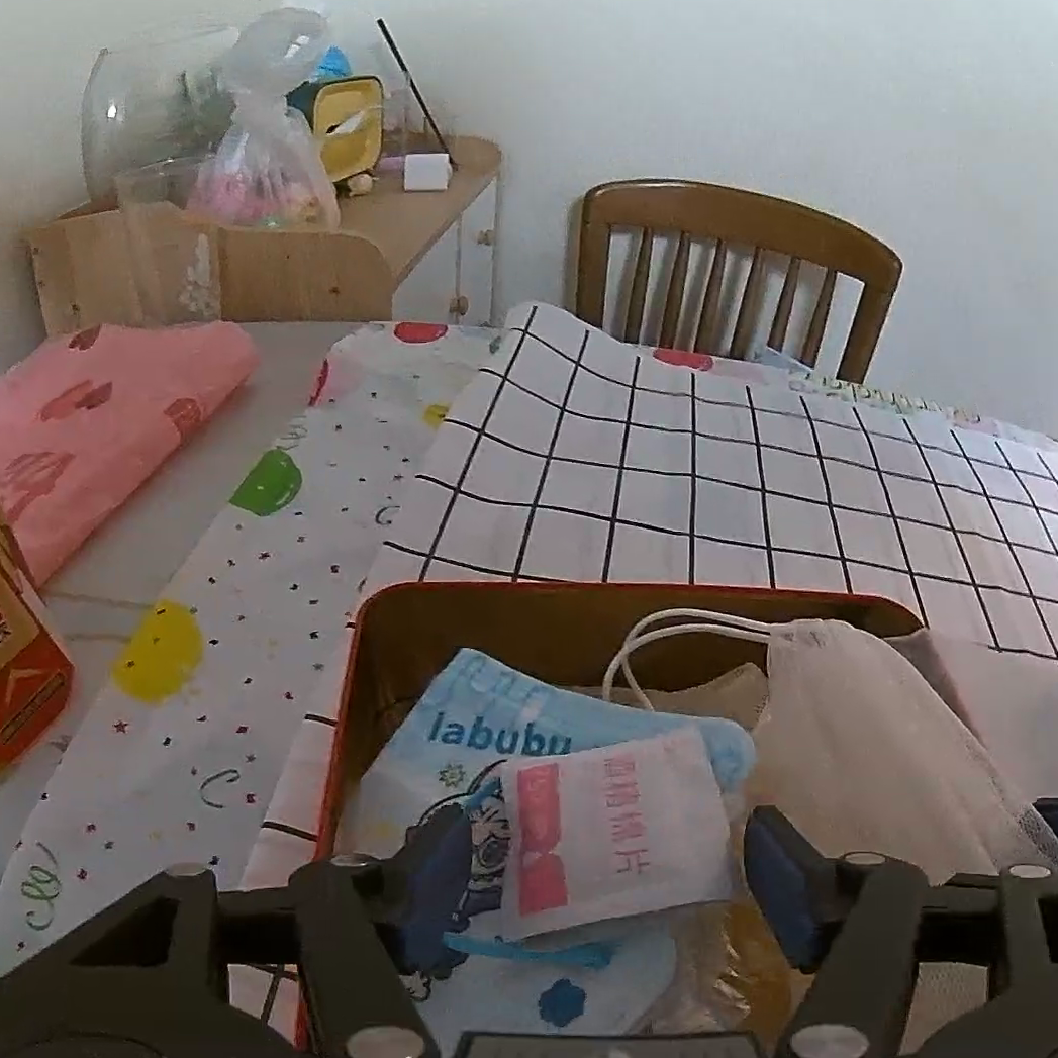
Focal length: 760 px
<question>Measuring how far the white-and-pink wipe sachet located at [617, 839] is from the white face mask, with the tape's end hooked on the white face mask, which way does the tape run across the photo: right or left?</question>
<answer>left</answer>
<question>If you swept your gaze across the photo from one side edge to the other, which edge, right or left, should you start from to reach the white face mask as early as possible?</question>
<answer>right</answer>
